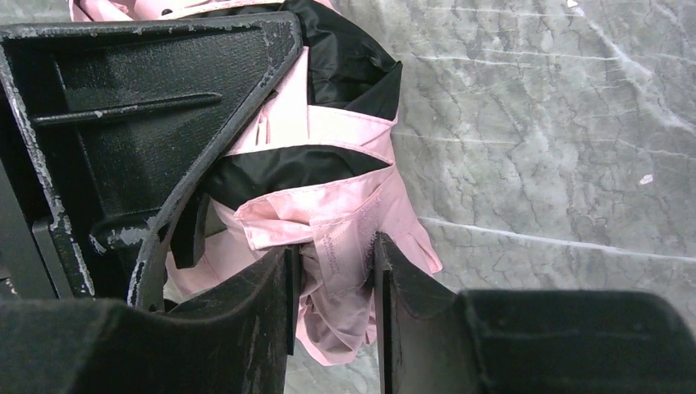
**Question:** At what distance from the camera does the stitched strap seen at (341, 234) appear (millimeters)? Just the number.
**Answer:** 125

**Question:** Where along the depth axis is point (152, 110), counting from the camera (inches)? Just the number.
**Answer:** 4

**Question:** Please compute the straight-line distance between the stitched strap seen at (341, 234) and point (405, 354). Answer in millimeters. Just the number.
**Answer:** 63

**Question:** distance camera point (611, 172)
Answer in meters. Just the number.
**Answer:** 0.15

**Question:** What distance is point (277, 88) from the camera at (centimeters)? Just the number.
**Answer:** 12

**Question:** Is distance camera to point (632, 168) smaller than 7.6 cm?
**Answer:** nope

